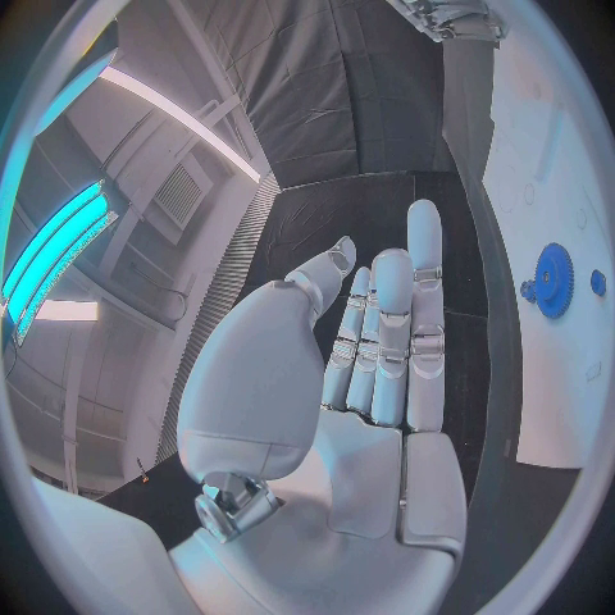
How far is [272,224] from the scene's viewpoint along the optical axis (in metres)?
1.268

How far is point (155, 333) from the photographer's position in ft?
4.403

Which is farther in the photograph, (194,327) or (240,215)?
(240,215)

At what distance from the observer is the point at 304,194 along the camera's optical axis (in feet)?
4.072

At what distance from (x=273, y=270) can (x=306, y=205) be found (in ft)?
1.524

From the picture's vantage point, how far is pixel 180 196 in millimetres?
1506

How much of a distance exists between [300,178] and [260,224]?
1.599 ft

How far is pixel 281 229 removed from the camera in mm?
1207

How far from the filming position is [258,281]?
113.2 centimetres

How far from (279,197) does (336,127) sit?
66.4cm

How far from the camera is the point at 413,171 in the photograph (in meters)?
0.926

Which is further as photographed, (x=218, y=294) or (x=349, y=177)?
(x=218, y=294)

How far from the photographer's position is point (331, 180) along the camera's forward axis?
117.9cm

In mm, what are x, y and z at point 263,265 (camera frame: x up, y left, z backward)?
(240, 326, -1162)

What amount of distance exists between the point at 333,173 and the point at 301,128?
13.78 inches

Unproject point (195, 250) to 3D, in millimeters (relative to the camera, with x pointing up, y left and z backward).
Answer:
(540, 1321, -1701)

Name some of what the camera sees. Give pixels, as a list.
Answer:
- gear [554,281]
